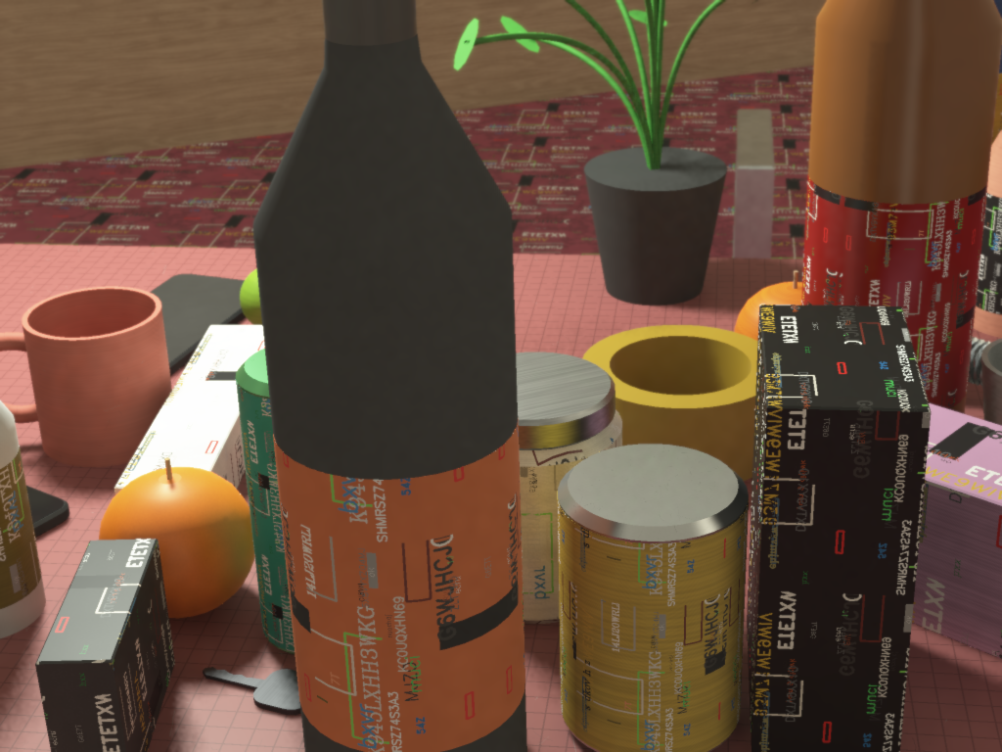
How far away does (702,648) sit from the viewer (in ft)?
2.061

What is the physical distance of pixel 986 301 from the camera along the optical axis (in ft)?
3.322

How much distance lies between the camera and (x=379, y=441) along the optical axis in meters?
0.544

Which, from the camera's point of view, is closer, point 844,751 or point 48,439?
point 844,751

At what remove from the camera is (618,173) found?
3.485 ft

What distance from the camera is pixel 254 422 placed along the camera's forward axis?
0.679 m

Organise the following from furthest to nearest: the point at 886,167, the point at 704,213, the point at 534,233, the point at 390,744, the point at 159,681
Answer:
the point at 534,233, the point at 704,213, the point at 886,167, the point at 159,681, the point at 390,744

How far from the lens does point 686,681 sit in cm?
63.2

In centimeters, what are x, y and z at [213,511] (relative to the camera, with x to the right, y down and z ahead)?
(-12.8, 6.1, 73.3)

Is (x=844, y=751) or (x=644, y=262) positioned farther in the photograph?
(x=644, y=262)

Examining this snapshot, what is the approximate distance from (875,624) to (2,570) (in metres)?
0.384

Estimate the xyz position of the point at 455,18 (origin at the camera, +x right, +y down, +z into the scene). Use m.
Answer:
(-0.110, -0.864, 3.953)

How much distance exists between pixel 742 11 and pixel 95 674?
3.816m

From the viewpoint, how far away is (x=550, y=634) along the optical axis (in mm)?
737

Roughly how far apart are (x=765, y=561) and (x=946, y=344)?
0.254 m

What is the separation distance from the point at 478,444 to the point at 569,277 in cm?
57.8

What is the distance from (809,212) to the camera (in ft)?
2.709
